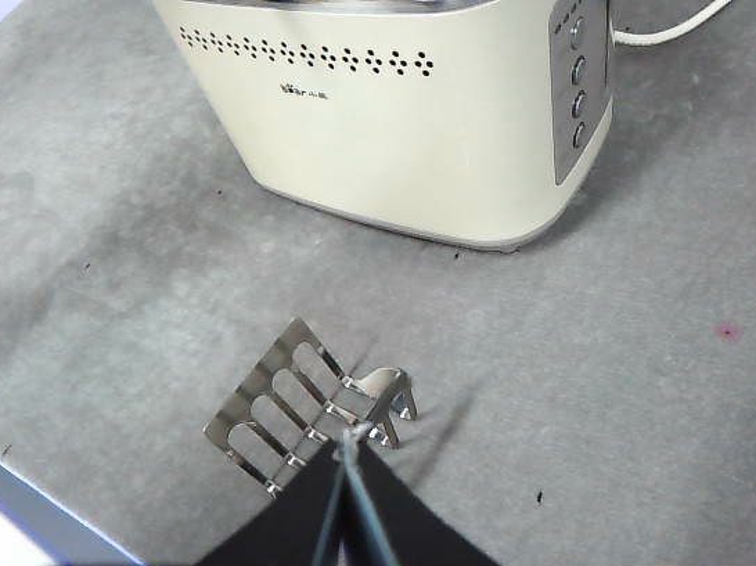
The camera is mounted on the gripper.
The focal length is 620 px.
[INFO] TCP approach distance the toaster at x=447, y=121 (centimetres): 20.7
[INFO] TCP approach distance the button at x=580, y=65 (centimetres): 22.2
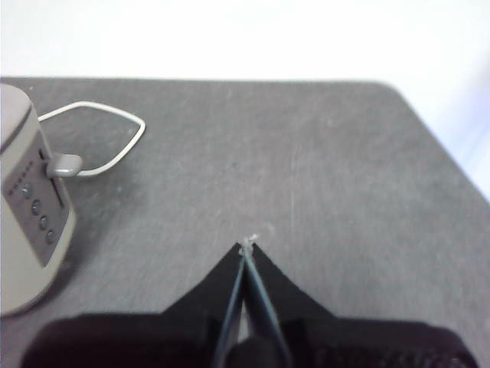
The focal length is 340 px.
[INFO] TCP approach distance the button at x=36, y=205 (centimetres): 16.6
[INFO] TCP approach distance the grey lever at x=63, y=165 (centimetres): 19.3
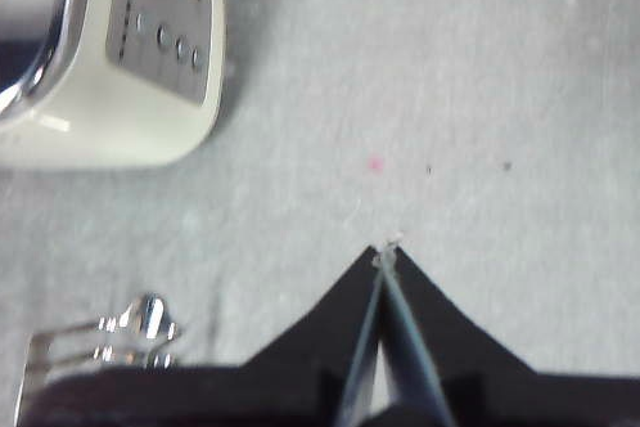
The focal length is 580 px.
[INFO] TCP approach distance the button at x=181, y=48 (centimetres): 21.1
